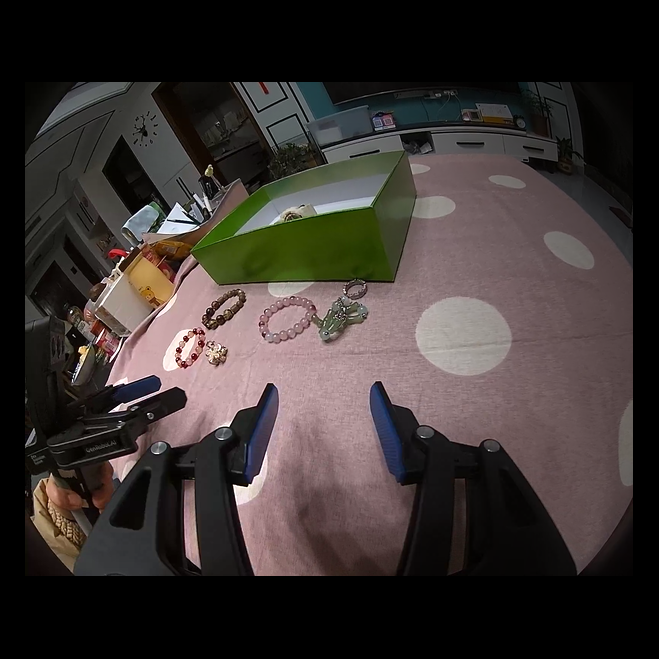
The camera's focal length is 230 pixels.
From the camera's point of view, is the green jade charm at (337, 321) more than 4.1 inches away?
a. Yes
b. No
a
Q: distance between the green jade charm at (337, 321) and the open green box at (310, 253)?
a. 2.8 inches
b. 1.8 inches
a
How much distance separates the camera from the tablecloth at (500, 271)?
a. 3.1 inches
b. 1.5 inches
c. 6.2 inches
c
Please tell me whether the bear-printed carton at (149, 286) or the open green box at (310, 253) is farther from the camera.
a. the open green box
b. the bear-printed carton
b
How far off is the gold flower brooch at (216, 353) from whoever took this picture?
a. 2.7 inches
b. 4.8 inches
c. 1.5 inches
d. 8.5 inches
d
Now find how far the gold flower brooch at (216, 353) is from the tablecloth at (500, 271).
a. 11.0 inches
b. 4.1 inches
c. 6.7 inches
a
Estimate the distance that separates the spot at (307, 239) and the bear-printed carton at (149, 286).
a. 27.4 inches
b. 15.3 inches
b
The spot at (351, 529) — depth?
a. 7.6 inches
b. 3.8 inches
b
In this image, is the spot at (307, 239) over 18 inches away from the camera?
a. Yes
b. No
b
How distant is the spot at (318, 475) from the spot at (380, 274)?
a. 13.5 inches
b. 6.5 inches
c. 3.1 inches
b
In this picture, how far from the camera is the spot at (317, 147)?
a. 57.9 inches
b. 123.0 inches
a
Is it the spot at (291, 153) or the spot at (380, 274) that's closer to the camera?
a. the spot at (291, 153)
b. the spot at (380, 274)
b
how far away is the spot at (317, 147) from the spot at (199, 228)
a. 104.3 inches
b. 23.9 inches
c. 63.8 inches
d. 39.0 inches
c
